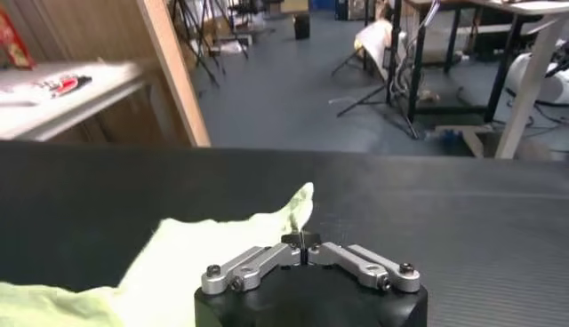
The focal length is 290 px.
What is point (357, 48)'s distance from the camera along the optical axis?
3.299 meters

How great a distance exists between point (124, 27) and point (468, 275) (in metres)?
1.429

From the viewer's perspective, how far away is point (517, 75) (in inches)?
81.69

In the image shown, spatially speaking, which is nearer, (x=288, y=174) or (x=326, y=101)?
(x=288, y=174)

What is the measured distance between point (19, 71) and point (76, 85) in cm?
51.2

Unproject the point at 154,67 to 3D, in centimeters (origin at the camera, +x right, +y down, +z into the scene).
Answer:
(-45.3, -34.7, 99.8)

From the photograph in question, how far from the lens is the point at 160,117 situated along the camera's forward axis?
110.1cm

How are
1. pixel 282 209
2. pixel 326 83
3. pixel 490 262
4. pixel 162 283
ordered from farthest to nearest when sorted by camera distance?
pixel 326 83, pixel 282 209, pixel 162 283, pixel 490 262

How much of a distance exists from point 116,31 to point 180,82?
455 millimetres

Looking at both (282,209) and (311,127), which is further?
(311,127)

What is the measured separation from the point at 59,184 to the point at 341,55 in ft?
12.161

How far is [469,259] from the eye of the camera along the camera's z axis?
0.231 m

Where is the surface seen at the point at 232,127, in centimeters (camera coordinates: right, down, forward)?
(-43.0, -32.7, 234.6)

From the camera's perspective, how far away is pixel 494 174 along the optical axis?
0.307 meters

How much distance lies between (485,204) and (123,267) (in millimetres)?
343

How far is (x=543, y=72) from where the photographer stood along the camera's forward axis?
1133 mm

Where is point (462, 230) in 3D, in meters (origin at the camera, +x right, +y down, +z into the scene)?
(0.155, 0.055, 0.255)

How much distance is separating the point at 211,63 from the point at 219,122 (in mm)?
1919

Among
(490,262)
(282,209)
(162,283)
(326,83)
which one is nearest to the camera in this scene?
(490,262)

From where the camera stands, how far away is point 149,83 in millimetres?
1012

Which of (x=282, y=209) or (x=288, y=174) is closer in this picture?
(x=282, y=209)

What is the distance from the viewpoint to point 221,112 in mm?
2623

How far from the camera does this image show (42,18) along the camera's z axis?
1178 mm
